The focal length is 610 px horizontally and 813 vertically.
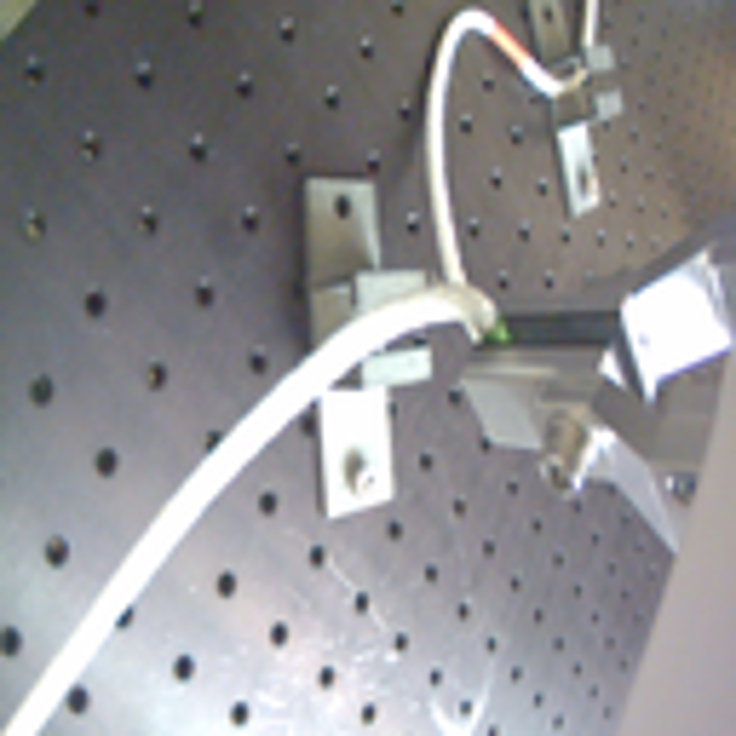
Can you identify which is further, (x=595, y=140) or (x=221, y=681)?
(x=595, y=140)

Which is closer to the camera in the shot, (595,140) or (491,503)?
(491,503)

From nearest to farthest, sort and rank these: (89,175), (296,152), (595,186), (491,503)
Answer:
1. (89,175)
2. (296,152)
3. (491,503)
4. (595,186)

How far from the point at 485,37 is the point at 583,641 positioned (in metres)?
0.235

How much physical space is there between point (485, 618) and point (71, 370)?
0.605 feet

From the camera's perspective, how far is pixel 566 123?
289 mm

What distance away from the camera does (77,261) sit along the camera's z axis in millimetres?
162

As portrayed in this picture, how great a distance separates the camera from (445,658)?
0.241m

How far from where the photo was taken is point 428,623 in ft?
0.774

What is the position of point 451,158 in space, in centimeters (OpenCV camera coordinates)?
(3.7, -6.8, 25.1)

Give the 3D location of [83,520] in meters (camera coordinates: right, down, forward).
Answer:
(-0.080, 0.032, 0.161)

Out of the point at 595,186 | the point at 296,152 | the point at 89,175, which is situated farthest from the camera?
the point at 595,186

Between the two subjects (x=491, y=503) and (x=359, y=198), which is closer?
(x=359, y=198)

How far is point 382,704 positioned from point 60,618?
12.2cm

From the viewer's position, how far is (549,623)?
0.282 metres

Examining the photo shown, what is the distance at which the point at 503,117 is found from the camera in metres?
0.272

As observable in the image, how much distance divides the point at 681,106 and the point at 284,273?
1.141 ft

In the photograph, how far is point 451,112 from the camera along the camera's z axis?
0.251 meters

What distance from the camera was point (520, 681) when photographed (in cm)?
26.9

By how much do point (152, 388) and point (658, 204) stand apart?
328mm

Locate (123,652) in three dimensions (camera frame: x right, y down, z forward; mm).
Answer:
(-72, 62, 166)

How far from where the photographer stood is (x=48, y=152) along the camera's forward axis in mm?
157

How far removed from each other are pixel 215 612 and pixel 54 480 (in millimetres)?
59
